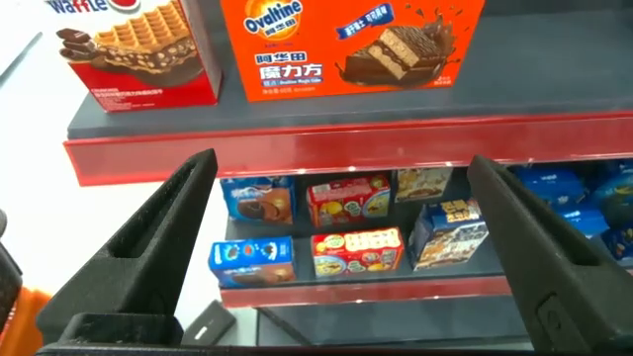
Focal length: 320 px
est. distance the shelf @ x=554, y=94 to the orange box @ x=352, y=44 ... 6 inches.
viewer distance to the shelf @ x=554, y=94 ... 10 inches.
the spot at pixel x=171, y=70 depth ... 9 inches.
